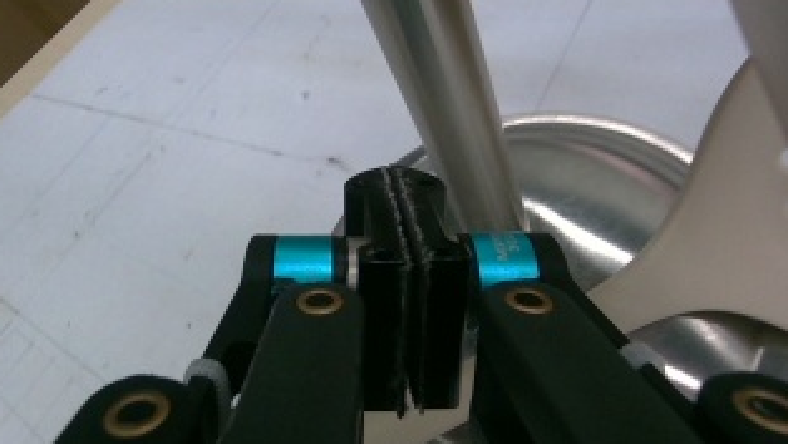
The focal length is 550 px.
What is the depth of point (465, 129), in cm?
11.6
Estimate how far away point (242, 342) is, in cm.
7.6
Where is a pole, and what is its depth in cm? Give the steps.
Location: (430, 56)
Edges: (393, 72), (477, 40)
Size in the image = √((477 − 393)² + (72 − 40)²) = 90 px
Physical size ≈ 1.7 cm
Distance = focal length × physical size ÷ size in the image = 550 × 1.7 ÷ 90 = 10.4 cm
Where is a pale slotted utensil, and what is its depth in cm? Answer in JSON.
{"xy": [754, 259], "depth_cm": 13.0}
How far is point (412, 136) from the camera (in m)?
0.235
